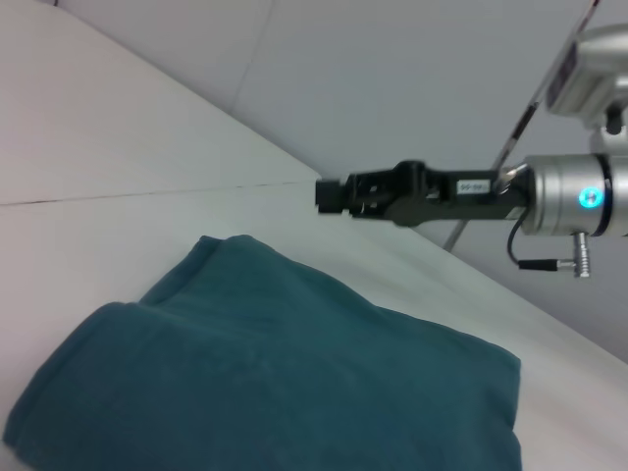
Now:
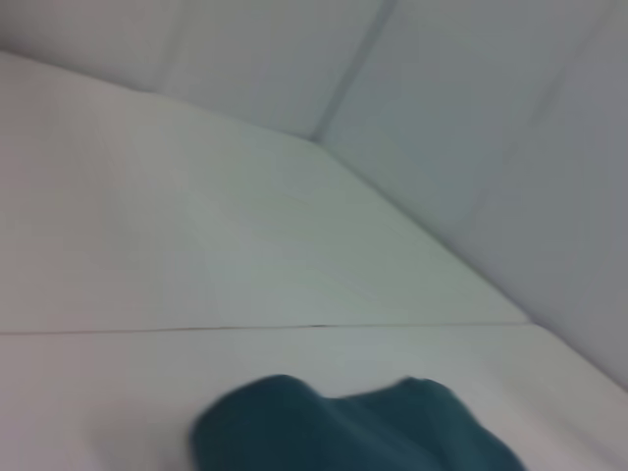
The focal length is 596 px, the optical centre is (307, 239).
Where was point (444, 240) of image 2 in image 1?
[222, 105]
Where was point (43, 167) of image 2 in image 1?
out of view
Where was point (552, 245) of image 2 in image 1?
[331, 92]
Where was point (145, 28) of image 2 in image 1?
out of view
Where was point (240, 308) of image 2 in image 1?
out of view
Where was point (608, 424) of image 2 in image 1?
[394, 263]
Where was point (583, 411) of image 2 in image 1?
[368, 255]
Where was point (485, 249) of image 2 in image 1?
[265, 108]
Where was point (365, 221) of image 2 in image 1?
[120, 86]
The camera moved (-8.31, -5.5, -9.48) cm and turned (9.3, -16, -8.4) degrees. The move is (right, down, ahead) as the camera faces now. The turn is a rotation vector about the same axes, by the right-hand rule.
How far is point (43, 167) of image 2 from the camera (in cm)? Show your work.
In image 1: out of view, so can't triangulate
Estimated depth ~ 56.8 cm
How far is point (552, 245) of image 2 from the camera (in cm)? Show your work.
In image 1: (331, 92)
Lens distortion: small
With the camera's turn undone = (331, 92) rotated by (-9.3, 16, 8.4) degrees = (516, 204)
Disparity in y = 204 - 245 = -41 px
Pixels from centre = 204 - 239 = -35 px
Depth = (focal length * move down - pixels from centre * move ahead) / disparity = (596 * (-5.5) - (-35) * (-9.48)) / (-41) = (-3278 - 331.8) / (-41) = -3609.8 / (-41) = 88.0 cm
